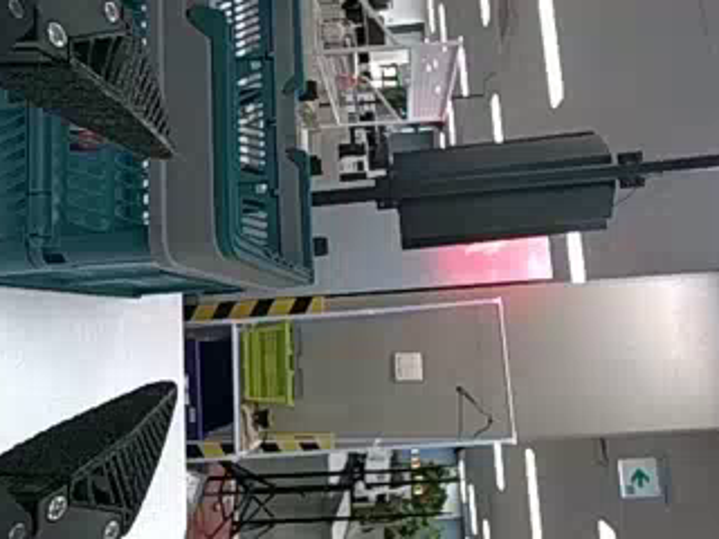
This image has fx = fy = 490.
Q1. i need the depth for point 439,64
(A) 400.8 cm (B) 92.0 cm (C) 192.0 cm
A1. (C) 192.0 cm

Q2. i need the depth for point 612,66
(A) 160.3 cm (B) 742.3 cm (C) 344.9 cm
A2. (C) 344.9 cm

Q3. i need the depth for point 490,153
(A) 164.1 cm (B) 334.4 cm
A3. (A) 164.1 cm

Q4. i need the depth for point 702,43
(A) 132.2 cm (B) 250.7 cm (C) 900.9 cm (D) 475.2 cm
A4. (B) 250.7 cm

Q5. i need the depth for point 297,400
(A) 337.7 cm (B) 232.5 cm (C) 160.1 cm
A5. (B) 232.5 cm

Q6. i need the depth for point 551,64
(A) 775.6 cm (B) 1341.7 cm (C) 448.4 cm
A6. (C) 448.4 cm

